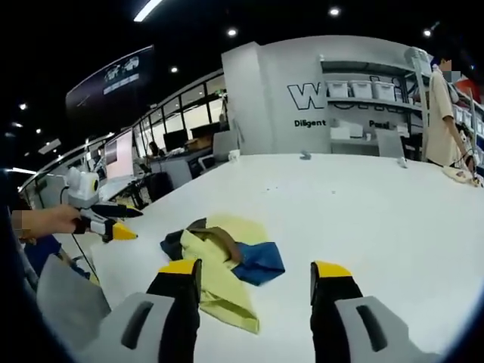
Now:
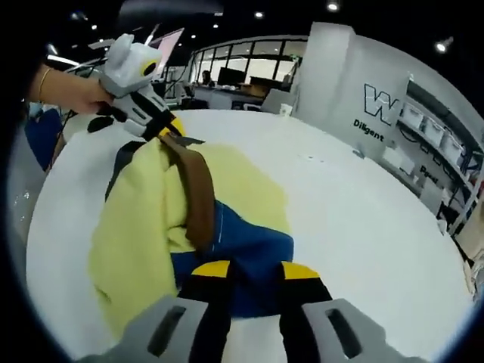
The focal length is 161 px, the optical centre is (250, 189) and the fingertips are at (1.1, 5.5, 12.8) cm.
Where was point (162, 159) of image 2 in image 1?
[198, 238]
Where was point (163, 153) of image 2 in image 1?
[196, 235]
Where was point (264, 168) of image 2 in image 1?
[243, 214]
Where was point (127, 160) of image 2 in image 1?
[178, 246]
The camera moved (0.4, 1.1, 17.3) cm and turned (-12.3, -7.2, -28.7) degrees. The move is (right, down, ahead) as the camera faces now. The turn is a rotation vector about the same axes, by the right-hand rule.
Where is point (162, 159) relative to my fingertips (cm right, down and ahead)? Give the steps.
Same point in image 1: (198, 238)
Lens distortion: large, but it has little effect on this depth
Without the rotation = (198, 238) rotated by (12.3, 7.2, 28.7) degrees = (212, 178)
Parallax in x = 212 - 162 = 50 px
Pixels from centre = 212 - 250 = -38 px
Depth = (focal length * move right - pixels from centre * move ahead) / parallax = (161 * 0.4 - (-38) * 17.3) / 50 = (64.4 - (-657.4)) / 50 = 721.8 / 50 = 14.4 cm
Right of the camera: about -9.0 cm
Down from the camera: about -3.1 cm
Offset = (right, down, depth) - fingertips = (-9.0, -3.1, 14.4) - (1.1, 5.5, 12.8) = (-10.1, -8.6, 1.6) cm
Between the fingers? no
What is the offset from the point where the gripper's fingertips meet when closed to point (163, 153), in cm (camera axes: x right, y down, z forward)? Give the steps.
Same point in image 1: (196, 235)
Lens distortion: large, but it has little effect on this depth
Without the rotation = (196, 235) rotated by (12.3, 7.2, 28.7) degrees = (212, 175)
Parallax in x = 212 - 163 = 49 px
Pixels from centre = 212 - 250 = -38 px
Depth = (focal length * move right - pixels from centre * move ahead) / parallax = (161 * 0.4 - (-38) * 17.3) / 49 = (64.4 - (-657.4)) / 49 = 721.8 / 49 = 14.7 cm
Right of the camera: about -9.1 cm
Down from the camera: about -3.8 cm
Offset = (right, down, depth) - fingertips = (-9.1, -3.8, 14.7) - (1.1, 5.5, 12.8) = (-10.2, -9.3, 1.9) cm
Between the fingers? no
